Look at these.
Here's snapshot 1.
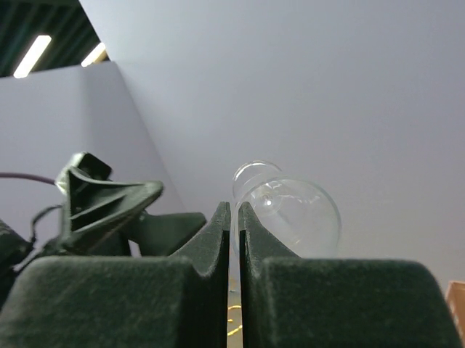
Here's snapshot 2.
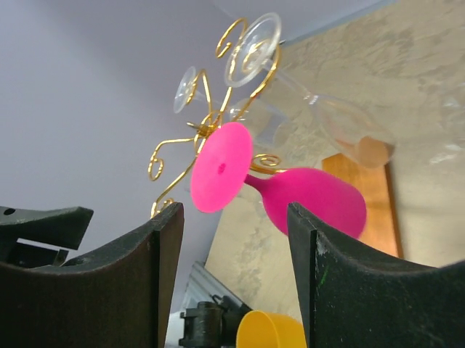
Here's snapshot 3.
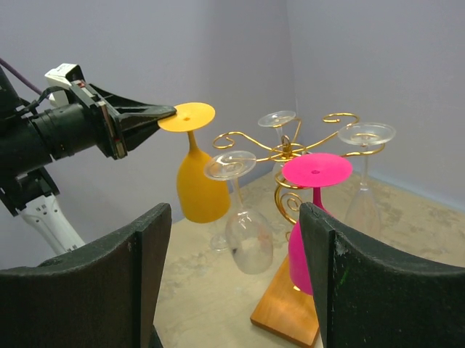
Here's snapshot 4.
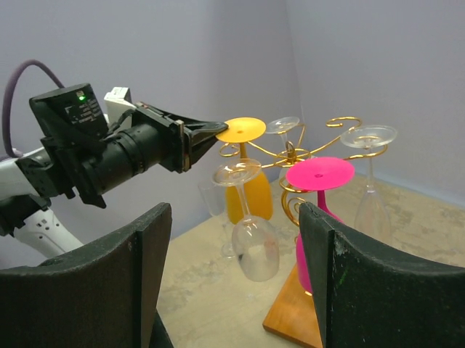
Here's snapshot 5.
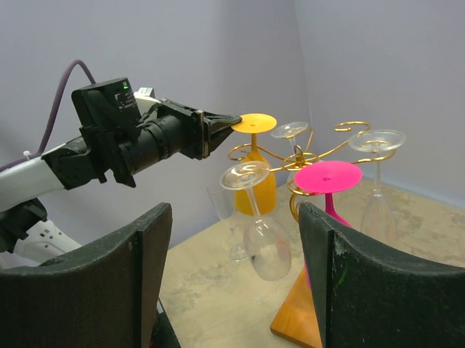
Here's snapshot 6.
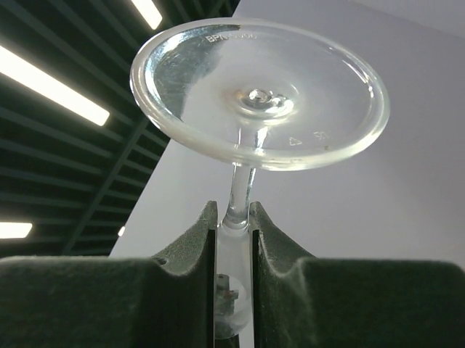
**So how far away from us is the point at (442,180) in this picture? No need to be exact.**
approx. 21 inches

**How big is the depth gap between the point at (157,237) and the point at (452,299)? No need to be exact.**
approx. 26 inches

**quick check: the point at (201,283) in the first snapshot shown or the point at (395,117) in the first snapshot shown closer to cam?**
the point at (201,283) in the first snapshot shown

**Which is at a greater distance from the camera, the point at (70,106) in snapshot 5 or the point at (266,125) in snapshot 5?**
the point at (70,106) in snapshot 5

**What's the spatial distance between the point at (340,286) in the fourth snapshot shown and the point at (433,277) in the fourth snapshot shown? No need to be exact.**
approx. 2 inches

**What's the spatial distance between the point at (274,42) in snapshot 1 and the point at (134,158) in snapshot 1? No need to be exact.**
approx. 23 inches

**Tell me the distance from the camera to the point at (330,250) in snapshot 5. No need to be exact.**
approx. 4 inches

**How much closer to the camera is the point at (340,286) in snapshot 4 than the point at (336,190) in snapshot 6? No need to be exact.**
20 inches

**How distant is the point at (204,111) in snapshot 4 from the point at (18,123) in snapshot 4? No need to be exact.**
approx. 18 inches

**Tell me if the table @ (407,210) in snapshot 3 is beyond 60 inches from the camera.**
no

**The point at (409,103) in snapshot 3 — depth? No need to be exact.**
approx. 27 inches

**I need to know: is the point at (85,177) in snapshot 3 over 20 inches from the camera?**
yes

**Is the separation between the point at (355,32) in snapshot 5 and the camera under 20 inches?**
no

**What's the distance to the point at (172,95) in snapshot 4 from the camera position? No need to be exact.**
approx. 31 inches

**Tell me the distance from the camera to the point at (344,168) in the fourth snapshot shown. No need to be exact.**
approx. 12 inches

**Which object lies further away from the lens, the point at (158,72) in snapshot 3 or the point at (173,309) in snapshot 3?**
the point at (158,72) in snapshot 3

